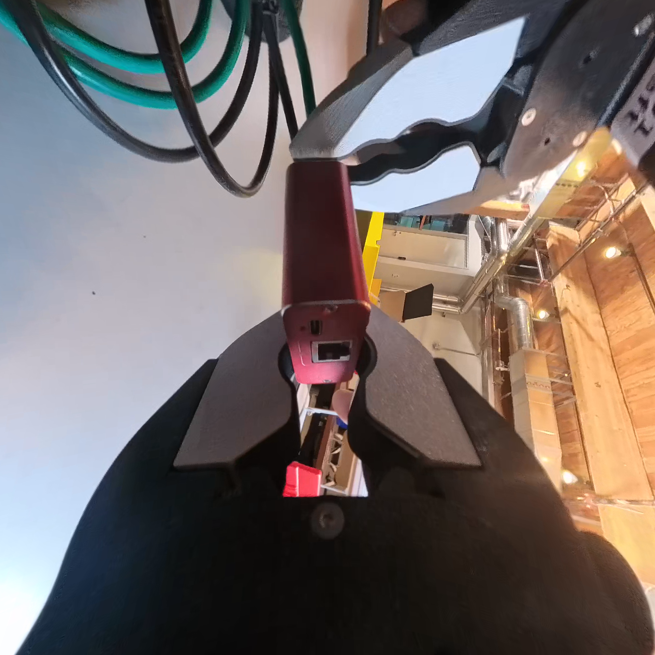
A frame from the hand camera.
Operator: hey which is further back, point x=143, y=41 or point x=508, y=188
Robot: Point x=508, y=188
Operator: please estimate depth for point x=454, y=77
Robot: Approx. 105 mm
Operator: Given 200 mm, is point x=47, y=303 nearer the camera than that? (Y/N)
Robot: Y
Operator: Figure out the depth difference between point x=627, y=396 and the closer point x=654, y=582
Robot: Approx. 714 mm
